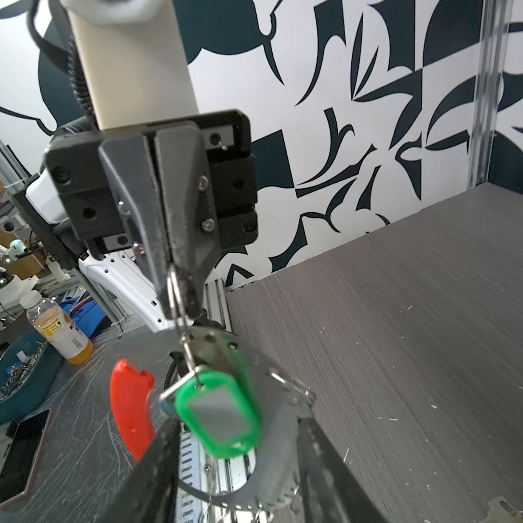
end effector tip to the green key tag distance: 1 cm
